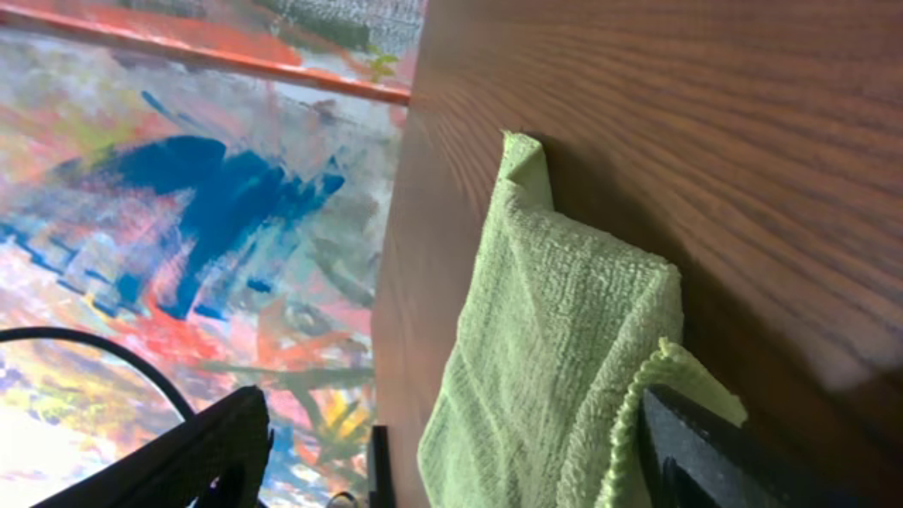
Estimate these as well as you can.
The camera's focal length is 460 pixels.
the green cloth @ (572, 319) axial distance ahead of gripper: 2.7 in
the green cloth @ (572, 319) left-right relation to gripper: right
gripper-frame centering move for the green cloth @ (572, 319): right by 1.8 in / down by 0.8 in
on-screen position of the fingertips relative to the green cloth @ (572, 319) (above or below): below
